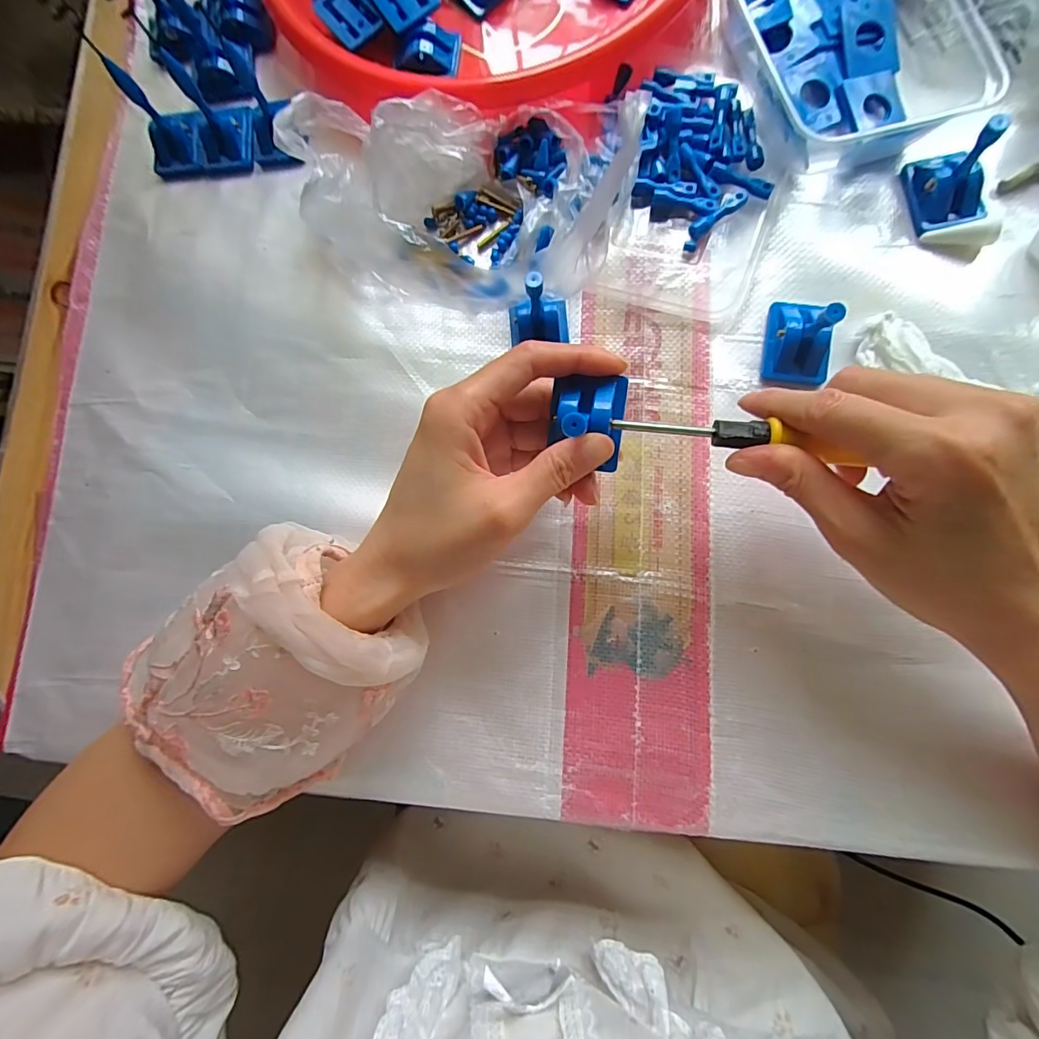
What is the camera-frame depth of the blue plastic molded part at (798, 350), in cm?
26.7
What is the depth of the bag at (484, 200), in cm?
27.4
